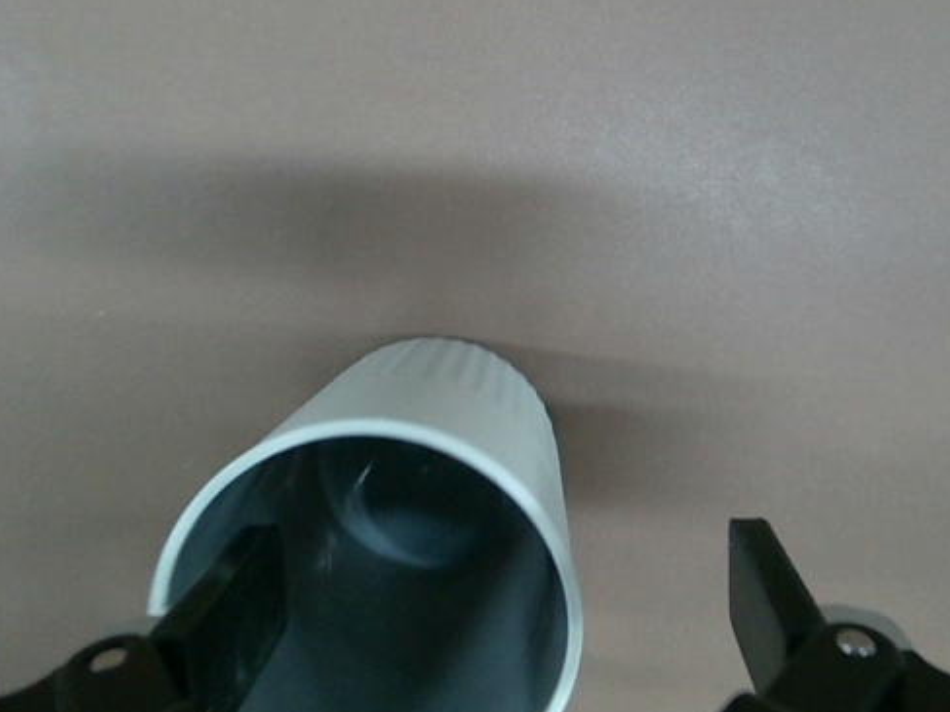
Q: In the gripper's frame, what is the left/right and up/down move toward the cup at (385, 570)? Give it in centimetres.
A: 3.9 centimetres to the left, 3.7 centimetres down
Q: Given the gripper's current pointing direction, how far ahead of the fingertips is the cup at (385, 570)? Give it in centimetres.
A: 5.2 centimetres
